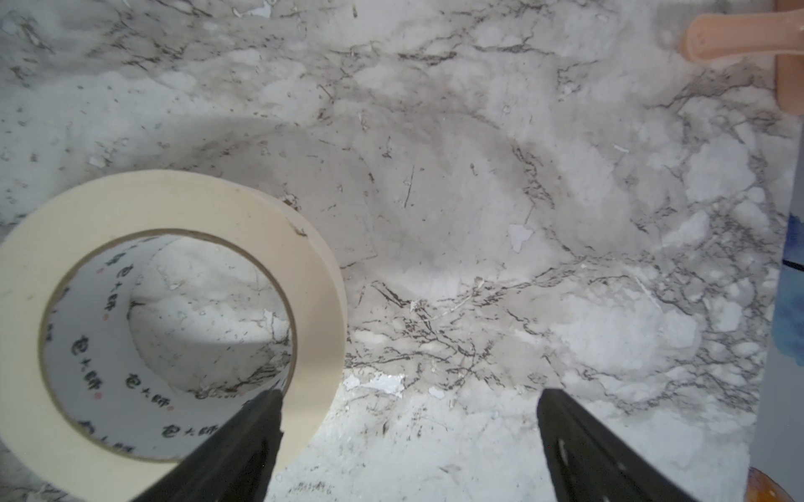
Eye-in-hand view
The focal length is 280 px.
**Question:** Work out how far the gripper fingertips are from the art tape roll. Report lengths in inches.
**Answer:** Roughly 4.1 inches

